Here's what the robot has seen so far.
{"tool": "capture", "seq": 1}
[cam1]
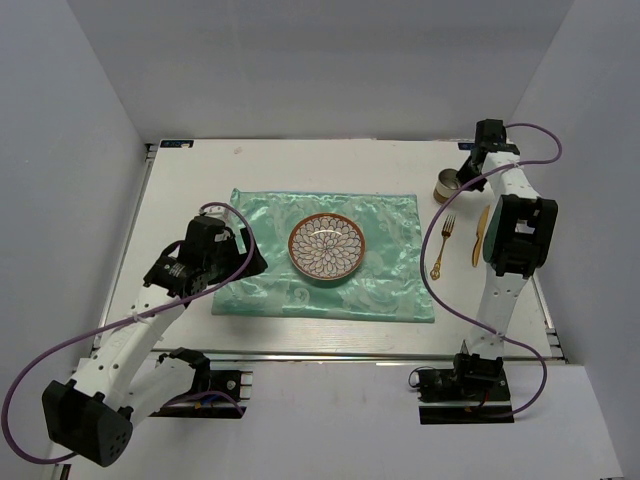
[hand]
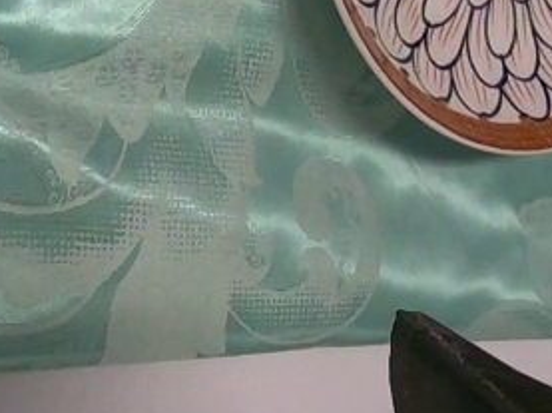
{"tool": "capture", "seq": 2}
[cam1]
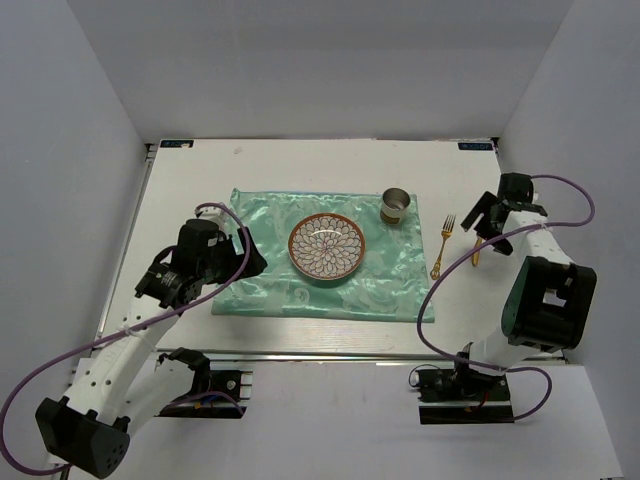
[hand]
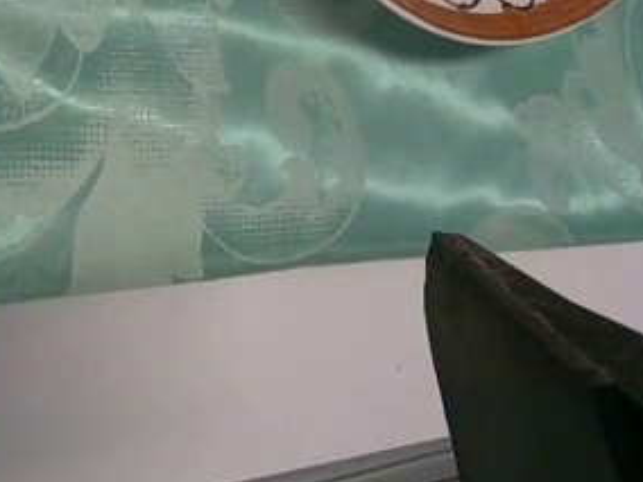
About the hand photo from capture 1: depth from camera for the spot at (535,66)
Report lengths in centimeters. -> Looks like 34.0 centimetres.
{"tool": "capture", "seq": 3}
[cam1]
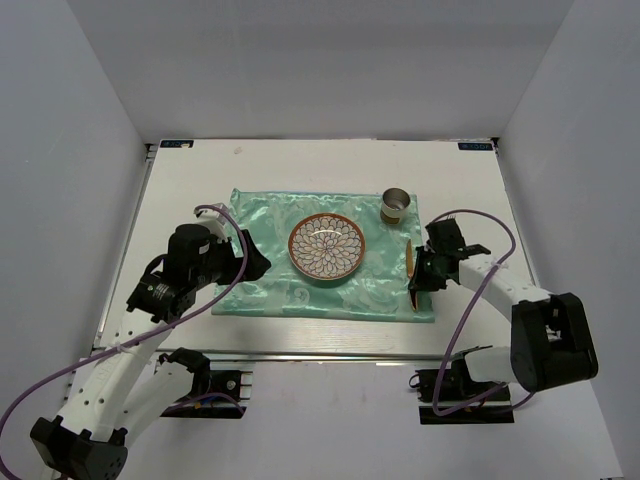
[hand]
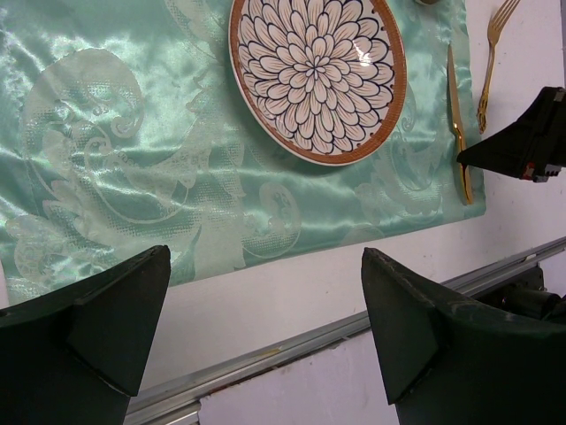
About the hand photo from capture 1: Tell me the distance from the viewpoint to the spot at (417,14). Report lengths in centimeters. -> 31.3 centimetres.
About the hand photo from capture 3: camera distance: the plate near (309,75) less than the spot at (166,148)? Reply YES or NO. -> NO.
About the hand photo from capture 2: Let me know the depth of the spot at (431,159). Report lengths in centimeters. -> Close to 36.5 centimetres.
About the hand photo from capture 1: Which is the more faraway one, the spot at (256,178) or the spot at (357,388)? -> The spot at (357,388) lies farther out.
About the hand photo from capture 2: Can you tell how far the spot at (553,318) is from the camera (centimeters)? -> Somewhere near 10.8 centimetres.
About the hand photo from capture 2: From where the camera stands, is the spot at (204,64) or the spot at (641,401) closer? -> The spot at (641,401) is nearer the lens.
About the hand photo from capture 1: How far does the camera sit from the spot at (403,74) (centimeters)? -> It's about 29.4 centimetres away.
